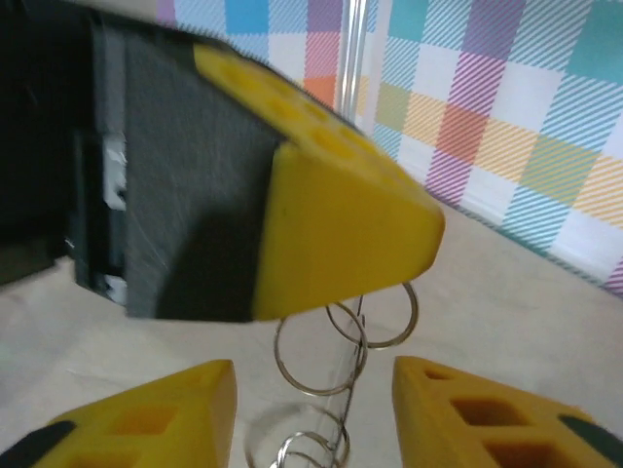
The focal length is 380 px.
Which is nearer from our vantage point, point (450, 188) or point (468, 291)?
point (468, 291)

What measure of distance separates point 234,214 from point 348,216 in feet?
0.07

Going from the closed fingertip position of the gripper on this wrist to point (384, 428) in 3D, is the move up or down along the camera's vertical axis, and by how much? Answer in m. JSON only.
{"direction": "down", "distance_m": 0.147}

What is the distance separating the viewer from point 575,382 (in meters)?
0.41

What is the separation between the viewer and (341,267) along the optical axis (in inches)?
2.82

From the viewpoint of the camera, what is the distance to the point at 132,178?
73 millimetres

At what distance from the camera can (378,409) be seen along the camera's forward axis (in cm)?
37.4

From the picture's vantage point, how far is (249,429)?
35.1cm

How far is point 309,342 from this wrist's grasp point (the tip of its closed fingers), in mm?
355

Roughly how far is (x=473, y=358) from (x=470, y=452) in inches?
16.72

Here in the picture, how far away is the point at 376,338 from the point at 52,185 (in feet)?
1.35

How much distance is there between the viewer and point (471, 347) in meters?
0.44

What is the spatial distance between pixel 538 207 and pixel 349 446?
0.49m

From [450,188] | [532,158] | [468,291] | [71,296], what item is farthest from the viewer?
[450,188]

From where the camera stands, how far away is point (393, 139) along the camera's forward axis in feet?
2.72

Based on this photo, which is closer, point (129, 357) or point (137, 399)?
point (137, 399)

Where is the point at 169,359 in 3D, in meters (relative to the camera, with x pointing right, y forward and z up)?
(-0.147, 0.408, -0.132)

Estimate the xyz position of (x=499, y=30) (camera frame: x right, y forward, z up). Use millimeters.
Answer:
(299, 588, 317)

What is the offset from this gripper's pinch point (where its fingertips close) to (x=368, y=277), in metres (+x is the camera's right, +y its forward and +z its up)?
(0.011, -0.018, 0.027)

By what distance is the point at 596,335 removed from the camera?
0.47m

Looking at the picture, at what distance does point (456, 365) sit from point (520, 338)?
0.331 feet

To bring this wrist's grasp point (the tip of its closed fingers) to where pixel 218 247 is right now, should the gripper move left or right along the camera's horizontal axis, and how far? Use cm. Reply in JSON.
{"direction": "left", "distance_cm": 1.8}

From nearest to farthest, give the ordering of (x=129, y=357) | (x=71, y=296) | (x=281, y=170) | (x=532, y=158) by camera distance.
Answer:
1. (x=281, y=170)
2. (x=129, y=357)
3. (x=71, y=296)
4. (x=532, y=158)

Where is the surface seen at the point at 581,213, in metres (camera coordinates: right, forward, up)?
(0.409, 0.565, 0.033)

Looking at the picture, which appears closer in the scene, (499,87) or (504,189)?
(499,87)

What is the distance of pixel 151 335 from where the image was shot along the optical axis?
0.43 metres

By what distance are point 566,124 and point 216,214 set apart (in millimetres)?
640
